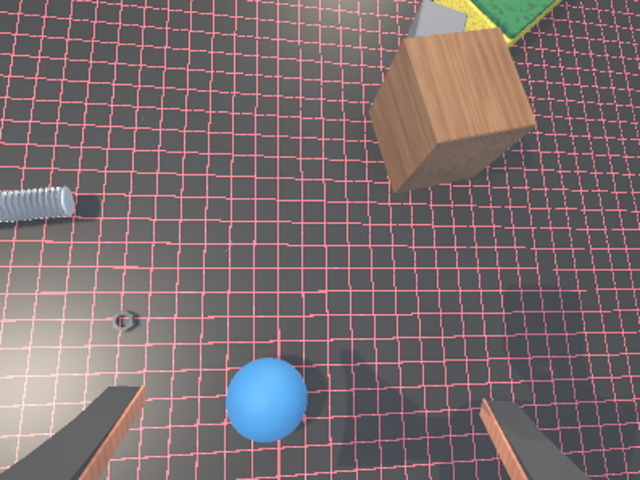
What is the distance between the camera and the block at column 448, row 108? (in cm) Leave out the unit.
22.0
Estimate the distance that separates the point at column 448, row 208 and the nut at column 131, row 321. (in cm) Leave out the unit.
19.7
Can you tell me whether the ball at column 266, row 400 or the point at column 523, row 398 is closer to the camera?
ball at column 266, row 400
